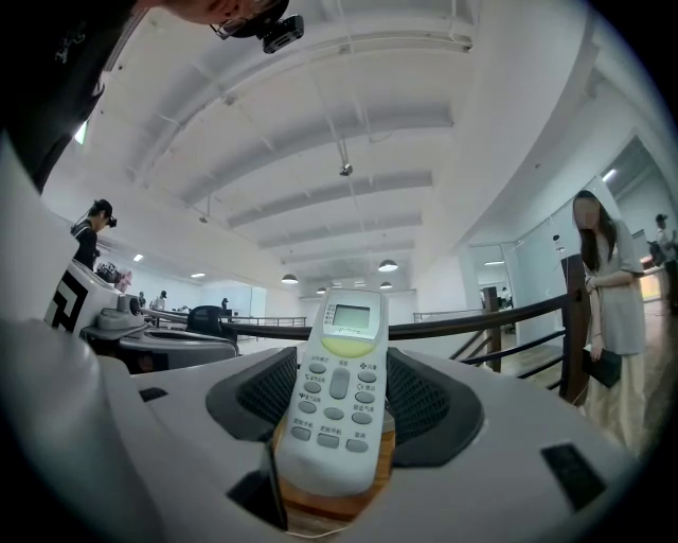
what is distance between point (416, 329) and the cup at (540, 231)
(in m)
No cup visible

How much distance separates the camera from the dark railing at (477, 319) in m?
0.67 m

